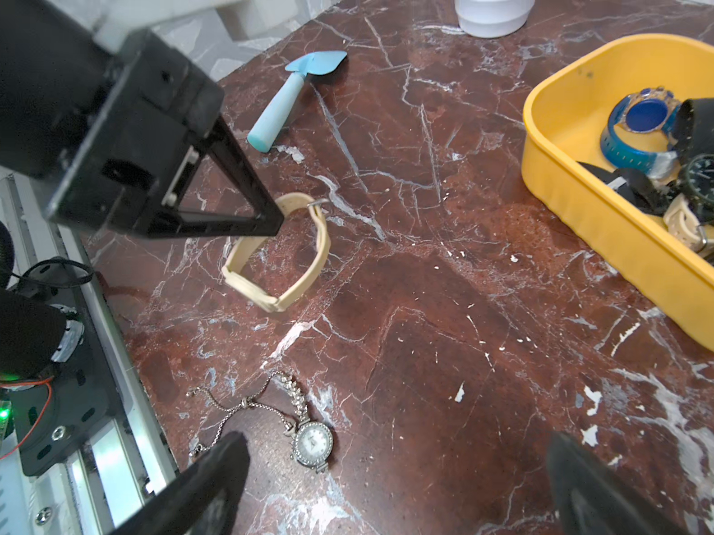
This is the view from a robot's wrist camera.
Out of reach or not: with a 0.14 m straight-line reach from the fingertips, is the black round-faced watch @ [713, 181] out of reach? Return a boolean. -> true
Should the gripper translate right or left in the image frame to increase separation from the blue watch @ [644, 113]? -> left
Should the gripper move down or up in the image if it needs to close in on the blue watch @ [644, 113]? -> up
